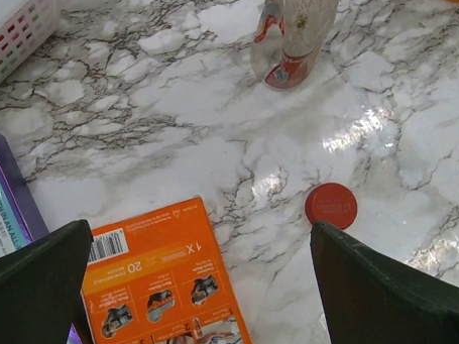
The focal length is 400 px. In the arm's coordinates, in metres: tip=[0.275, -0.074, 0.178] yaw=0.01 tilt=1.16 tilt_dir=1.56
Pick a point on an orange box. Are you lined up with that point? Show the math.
Orange box: at (183, 337)
Where the gripper would land if lowered vertically: (196, 261)
Offset right in the picture ≈ -0.009 m
Offset up in the picture ≈ -0.051 m
Picture right, in the arm's axes = (cos(yaw), sin(yaw)) = (cos(0.01), sin(0.01)) = (1.000, 0.010)
Picture up, in the arm's axes = (-sin(yaw), cos(yaw)) = (-0.010, 1.000)
Move = offset right × picture right + offset up × picture up = -0.009 × (1.000, 0.010) + (-0.051) × (-0.010, 1.000) = (-0.008, -0.051) m
New position = tip + move = (0.275, -0.074) + (-0.008, -0.051) = (0.267, -0.125) m
Length of the move = √((-0.008)² + (-0.051)²) = 0.052 m
Lined up (within 0.02 m)? 0.052 ≥ 0.02, so no
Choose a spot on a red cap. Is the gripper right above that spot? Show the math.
Red cap: at (331, 205)
Where the gripper would land if lowered vertically: (196, 261)
Offset right in the picture ≈ 0.106 m
Offset up in the picture ≈ 0.045 m
Picture right, in the arm's axes = (cos(yaw), sin(yaw)) = (cos(0.01), sin(0.01)) = (1.000, 0.010)
Picture up, in the arm's axes = (-sin(yaw), cos(yaw)) = (-0.010, 1.000)
Move = offset right × picture right + offset up × picture up = 0.106 × (1.000, 0.010) + 0.045 × (-0.010, 1.000) = (0.106, 0.046) m
New position = tip + move = (0.275, -0.074) + (0.106, 0.046) = (0.381, -0.028) m
Length of the move = √(0.106² + 0.046²) = 0.116 m
Lined up (within 0.02 m)? 0.116 ≥ 0.02, so no
